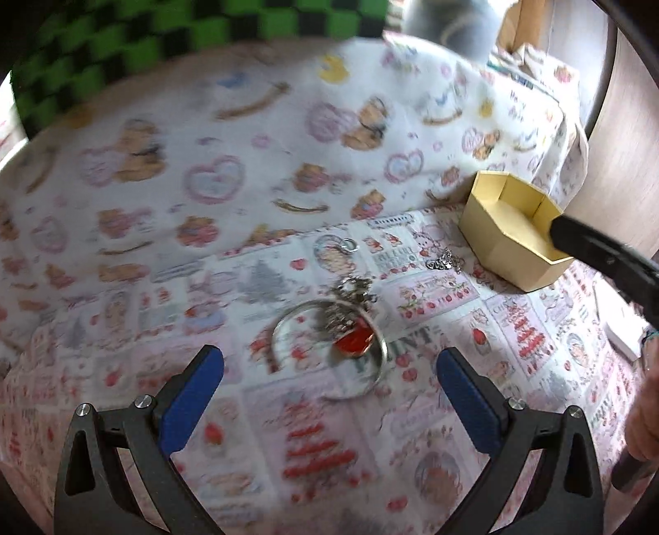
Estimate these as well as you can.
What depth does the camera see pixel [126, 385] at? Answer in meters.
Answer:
~0.111 meters
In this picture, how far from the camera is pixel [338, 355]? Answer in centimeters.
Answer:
~14.3 centimeters
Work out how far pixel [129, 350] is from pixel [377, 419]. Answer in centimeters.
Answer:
~16.3 centimeters
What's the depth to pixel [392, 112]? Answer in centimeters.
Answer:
~13.2 centimeters
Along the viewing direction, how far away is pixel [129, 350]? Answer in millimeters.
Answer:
~125 millimeters
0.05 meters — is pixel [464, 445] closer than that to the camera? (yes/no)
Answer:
no
